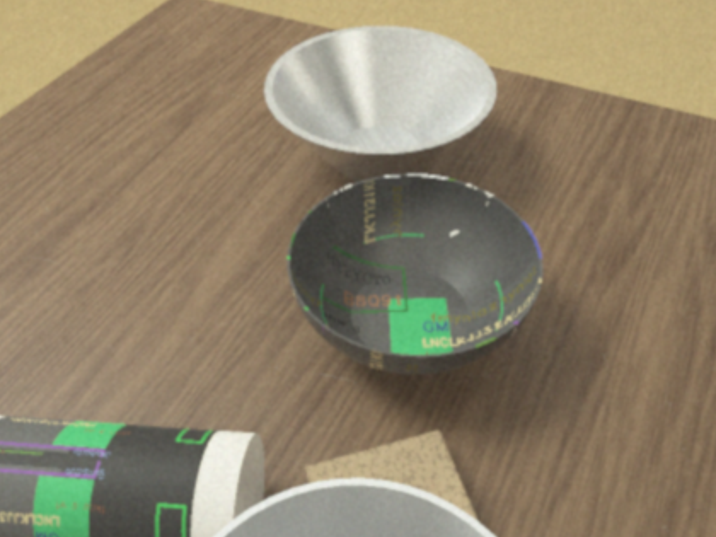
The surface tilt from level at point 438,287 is 2°.
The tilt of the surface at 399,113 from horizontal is 53°.
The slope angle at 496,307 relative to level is 45°.
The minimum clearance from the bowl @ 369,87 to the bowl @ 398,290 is 12 mm.
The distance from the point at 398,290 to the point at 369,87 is 172 mm.
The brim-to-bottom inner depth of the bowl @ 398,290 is 45 mm.
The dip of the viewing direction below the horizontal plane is 46°.
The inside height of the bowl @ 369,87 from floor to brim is 51 mm.
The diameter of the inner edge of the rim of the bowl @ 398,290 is 122 mm.
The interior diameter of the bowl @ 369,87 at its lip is 133 mm.
